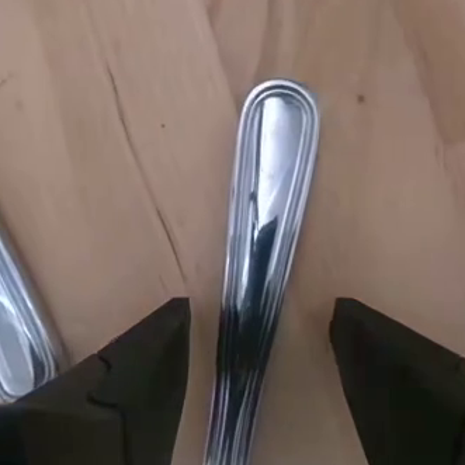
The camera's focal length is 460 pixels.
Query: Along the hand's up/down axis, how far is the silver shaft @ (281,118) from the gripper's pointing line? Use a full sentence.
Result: In the tool frame, the up-or-down offset from the tool line to the silver shaft @ (281,118) is 4.4 centimetres up.
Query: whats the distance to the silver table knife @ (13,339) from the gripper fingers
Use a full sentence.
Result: The silver table knife @ (13,339) lies roughly 6.5 centimetres from the fingertips.
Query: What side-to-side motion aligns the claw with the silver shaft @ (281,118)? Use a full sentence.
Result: The side offset from the fingertips to the silver shaft @ (281,118) works out to 0.3 centimetres to the right.
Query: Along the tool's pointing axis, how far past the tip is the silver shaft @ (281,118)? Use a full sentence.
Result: Looking down the gripper's axis, the fingertips are behind the silver shaft @ (281,118) by 2.0 centimetres.
